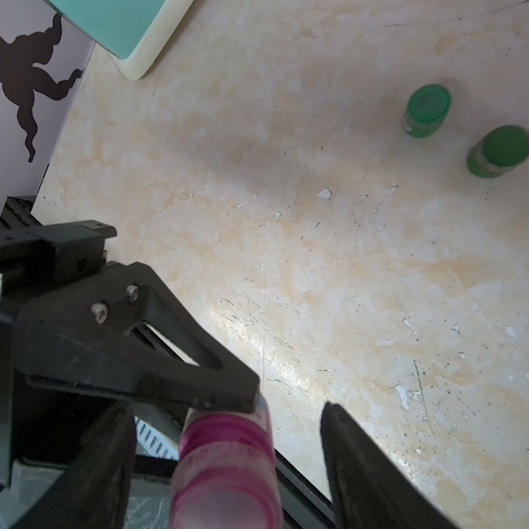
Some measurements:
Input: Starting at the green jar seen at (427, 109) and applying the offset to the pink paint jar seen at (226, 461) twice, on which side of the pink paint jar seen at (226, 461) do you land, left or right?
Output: Left.
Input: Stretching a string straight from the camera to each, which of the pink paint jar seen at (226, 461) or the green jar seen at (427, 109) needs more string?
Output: The green jar.
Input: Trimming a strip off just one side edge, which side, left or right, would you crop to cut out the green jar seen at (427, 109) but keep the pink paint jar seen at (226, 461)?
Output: Right.
